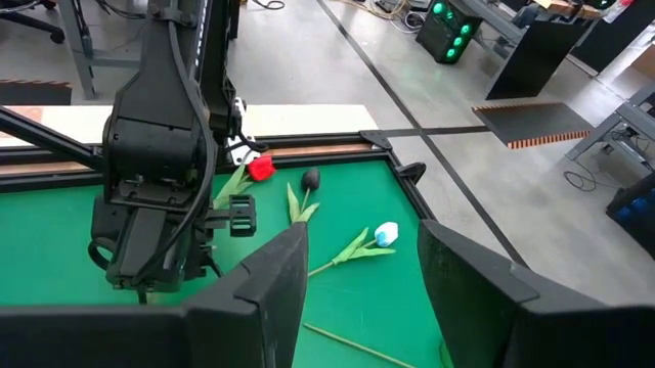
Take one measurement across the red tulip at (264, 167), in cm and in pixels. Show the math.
True size: about 4.3 cm
Endpoints: (249, 171), (273, 165)
Apparent size = sqrt((273 - 249)^2 + (171 - 165)^2) = 25 px
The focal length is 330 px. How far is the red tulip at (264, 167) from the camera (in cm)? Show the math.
Depth = focal length * true size / apparent size = 330 * 4.3 / 25 = 56.8 cm
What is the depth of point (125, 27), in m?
1.904
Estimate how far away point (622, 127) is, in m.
2.554
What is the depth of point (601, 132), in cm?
252.9
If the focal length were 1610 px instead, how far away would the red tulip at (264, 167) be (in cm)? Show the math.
Depth = focal length * true size / apparent size = 1610 * 4.3 / 25 = 276.9 cm
